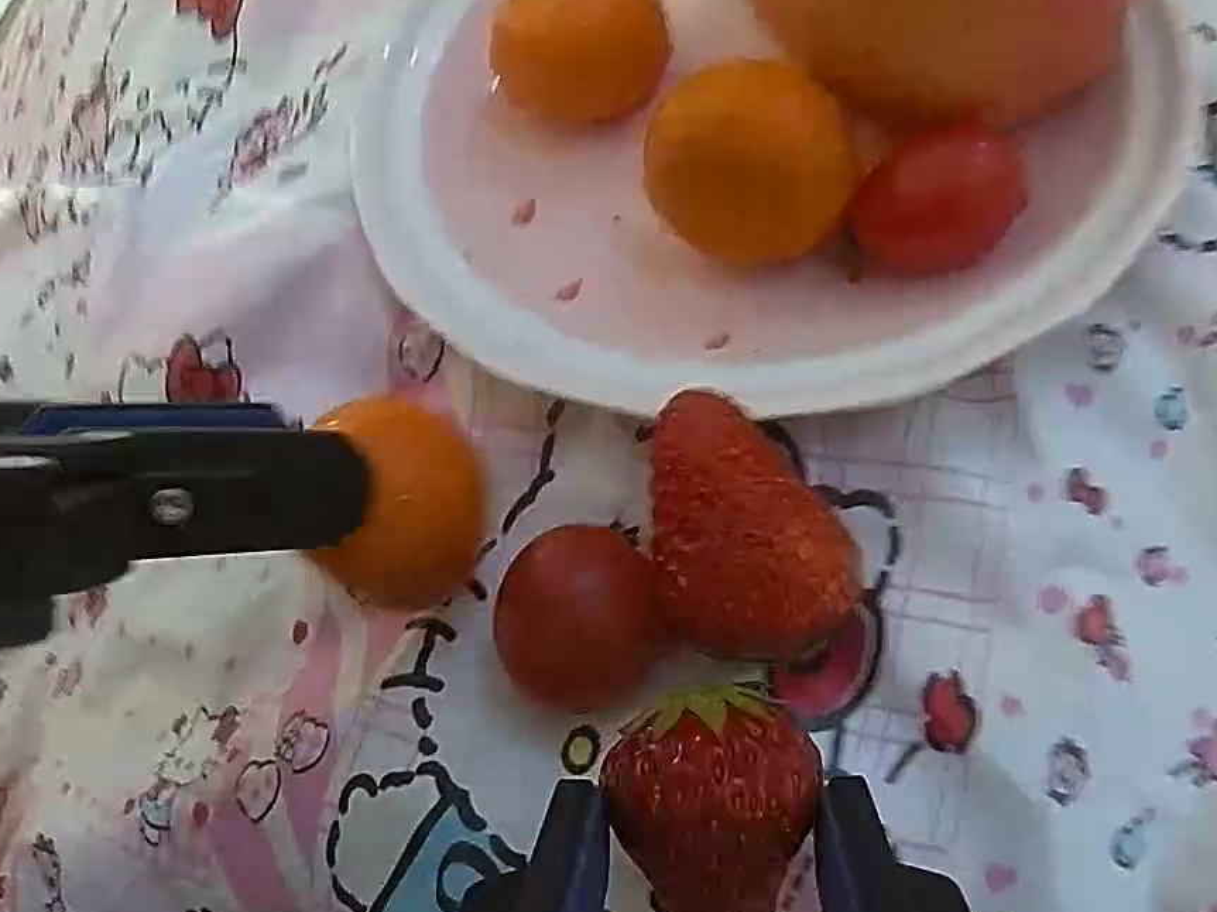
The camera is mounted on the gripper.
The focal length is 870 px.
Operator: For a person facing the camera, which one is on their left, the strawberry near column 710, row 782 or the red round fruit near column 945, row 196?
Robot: the red round fruit
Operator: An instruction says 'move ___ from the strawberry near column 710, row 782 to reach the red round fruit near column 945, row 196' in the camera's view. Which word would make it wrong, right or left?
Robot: left
